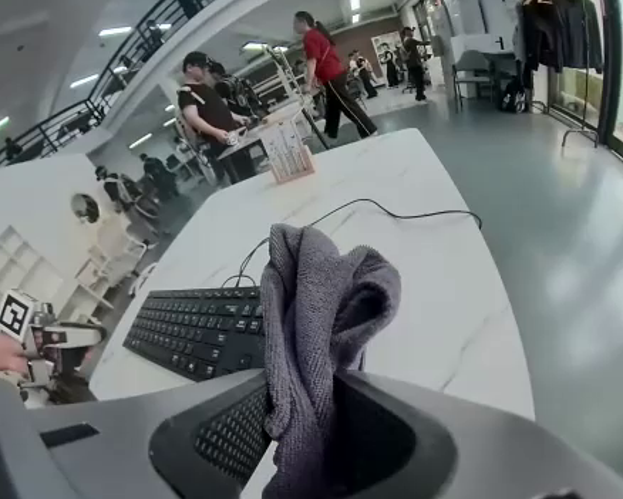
Prompt: how far between the surface at (359, 175) and the surface at (241, 68)
Answer in m.
Response: Roughly 4.324m

Prompt: Distance of the keyboard at (195, 324) from the lens in m?
Response: Roughly 0.253m

Prompt: Tell me the distance from the camera to the cloth at (316, 304). Answer in m.
Response: Roughly 0.094m

Prompt: What's nearer the camera in this picture, the surface at (433, 256) or the surface at (241, 68)?
Response: The surface at (433, 256)

Prompt: Let me know the depth of the surface at (377, 222). Answer in m.
Response: Roughly 0.286m

Prompt: How far off is the surface at (121, 269) from whoever took this picture in m?
Response: Roughly 1.971m

Prompt: Straight-line distance, the keyboard at (195, 324) to the cloth at (316, 304) in m?
Response: Roughly 0.235m

Prompt: How far away does the surface at (182, 191) sit from the point where this was shot in m?
Response: Roughly 4.043m

